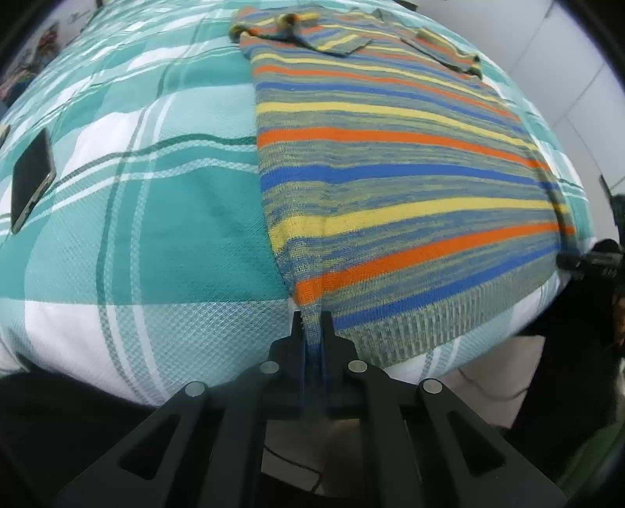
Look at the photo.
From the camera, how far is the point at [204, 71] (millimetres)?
Approximately 145mm.
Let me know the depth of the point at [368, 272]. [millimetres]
Approximately 97mm.
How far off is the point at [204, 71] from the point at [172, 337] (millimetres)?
Approximately 204mm.
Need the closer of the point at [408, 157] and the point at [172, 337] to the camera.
The point at [172, 337].
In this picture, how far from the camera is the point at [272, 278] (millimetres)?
Approximately 93mm.
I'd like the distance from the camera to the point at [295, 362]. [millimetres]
Approximately 73mm.
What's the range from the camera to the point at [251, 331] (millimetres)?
Approximately 87mm.
